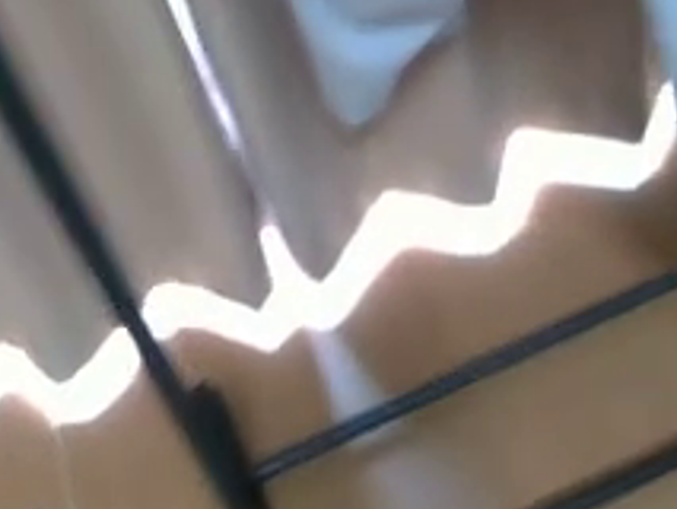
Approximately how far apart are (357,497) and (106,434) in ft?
0.81

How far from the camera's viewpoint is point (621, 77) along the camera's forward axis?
91.4cm

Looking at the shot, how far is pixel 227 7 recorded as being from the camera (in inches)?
27.90

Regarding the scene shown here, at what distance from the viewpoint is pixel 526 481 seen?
32.80 inches

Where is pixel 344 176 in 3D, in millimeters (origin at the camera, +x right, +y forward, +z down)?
(4, 865, -64)

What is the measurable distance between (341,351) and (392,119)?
0.22 m

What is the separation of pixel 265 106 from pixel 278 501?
0.33 metres

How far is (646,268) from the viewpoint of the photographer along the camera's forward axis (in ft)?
3.06

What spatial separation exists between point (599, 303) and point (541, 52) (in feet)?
0.74

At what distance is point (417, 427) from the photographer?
2.893 ft

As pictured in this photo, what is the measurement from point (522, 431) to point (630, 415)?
0.09m

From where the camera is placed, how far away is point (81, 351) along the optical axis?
916 millimetres

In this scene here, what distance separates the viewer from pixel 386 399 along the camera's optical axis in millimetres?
907

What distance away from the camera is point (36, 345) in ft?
2.92

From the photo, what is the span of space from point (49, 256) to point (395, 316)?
12.48 inches

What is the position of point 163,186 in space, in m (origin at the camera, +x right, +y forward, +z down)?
(-0.140, 0.814, -0.054)

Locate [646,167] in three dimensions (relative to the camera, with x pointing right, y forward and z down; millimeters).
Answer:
(289, 997, -82)

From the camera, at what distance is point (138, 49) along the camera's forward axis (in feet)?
2.35
